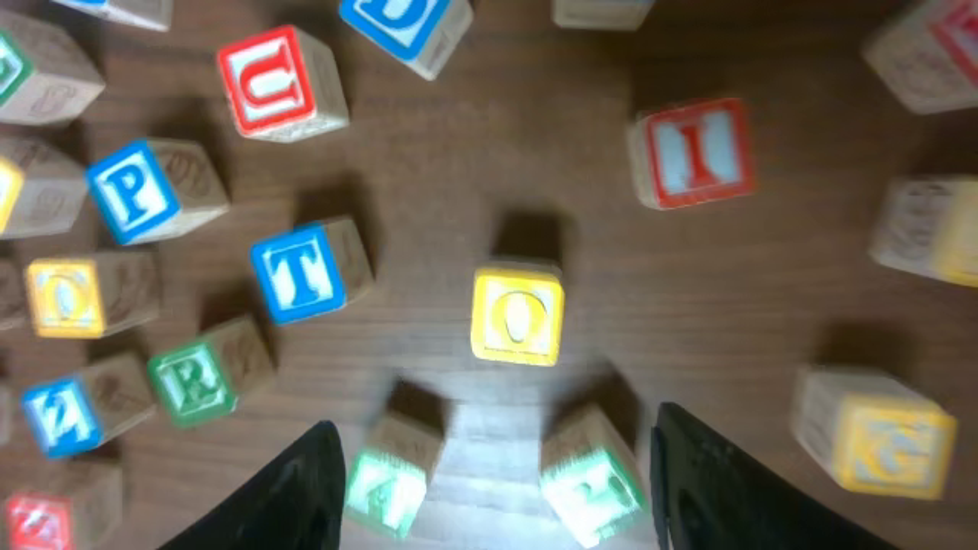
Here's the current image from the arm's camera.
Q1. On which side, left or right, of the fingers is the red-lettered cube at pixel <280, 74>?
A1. I'd say left.

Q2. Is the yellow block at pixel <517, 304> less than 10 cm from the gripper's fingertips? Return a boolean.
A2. true

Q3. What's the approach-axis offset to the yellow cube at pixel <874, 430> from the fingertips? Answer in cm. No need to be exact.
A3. 5 cm forward.

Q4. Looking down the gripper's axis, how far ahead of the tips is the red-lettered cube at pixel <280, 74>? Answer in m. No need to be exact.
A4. About 0.11 m along the axis.

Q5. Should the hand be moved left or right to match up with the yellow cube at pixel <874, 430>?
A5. Hmm, right.

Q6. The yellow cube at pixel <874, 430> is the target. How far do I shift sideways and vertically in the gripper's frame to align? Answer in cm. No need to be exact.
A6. Move 13 cm right and 4 cm down.

